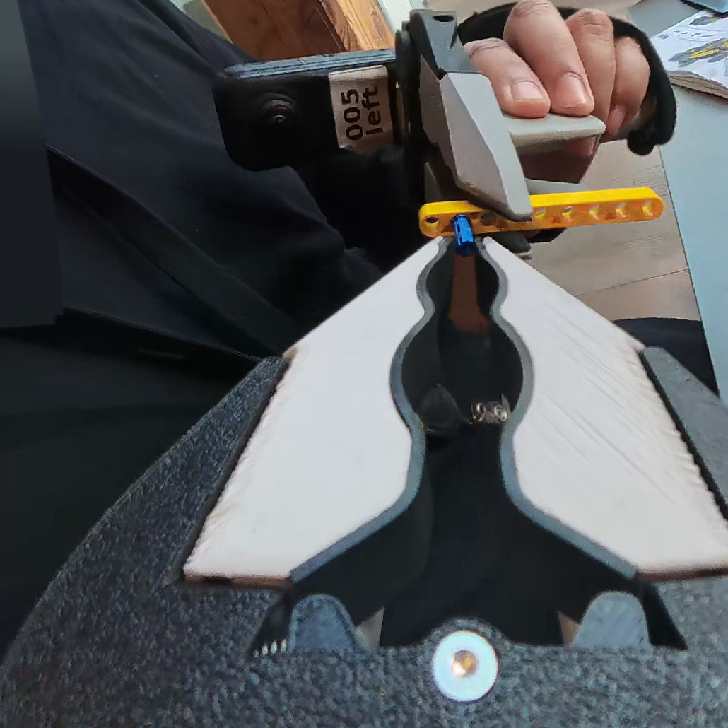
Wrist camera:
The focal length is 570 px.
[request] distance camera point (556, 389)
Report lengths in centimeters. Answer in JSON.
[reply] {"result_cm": 8.5}
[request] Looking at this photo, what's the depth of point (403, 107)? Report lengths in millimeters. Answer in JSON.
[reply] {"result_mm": 240}
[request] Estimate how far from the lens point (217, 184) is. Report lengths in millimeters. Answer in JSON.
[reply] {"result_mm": 289}
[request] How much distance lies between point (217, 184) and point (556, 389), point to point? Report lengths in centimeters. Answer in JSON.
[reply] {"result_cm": 24.5}
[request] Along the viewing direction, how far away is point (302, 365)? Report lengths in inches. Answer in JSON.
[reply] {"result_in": 3.8}
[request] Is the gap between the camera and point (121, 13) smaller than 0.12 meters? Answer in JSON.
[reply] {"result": false}
